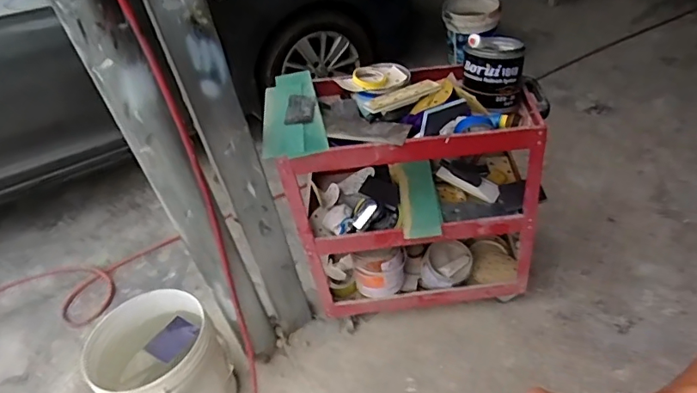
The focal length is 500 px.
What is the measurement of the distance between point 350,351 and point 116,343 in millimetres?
666

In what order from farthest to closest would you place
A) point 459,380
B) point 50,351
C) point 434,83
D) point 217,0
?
point 217,0, point 50,351, point 459,380, point 434,83

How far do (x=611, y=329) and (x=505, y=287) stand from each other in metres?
0.360

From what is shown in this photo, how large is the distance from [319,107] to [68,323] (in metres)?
1.246

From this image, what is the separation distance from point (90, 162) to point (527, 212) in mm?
1804

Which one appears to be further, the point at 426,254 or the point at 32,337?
the point at 32,337

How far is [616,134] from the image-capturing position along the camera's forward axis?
7.417 feet

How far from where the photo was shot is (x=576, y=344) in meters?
1.507

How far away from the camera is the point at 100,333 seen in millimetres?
1329

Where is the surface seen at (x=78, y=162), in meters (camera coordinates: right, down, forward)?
(-1.084, -0.145, 2.221)

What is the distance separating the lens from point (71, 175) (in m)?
2.255

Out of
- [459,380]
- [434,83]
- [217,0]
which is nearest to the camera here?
[434,83]

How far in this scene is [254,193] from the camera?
1.300 meters

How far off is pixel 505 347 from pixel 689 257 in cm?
77.5

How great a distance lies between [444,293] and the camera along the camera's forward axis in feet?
5.214

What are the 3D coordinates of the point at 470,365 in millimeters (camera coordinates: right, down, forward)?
(383, 522, 1536)

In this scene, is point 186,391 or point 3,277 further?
point 3,277

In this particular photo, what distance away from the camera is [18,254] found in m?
2.234

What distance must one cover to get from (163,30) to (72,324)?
1.336 metres

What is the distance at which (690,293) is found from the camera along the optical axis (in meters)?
1.559

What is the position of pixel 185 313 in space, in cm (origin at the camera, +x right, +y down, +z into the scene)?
(-44.9, 32.8, 151.2)

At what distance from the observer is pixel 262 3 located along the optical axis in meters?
2.147

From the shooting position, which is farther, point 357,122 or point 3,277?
point 3,277
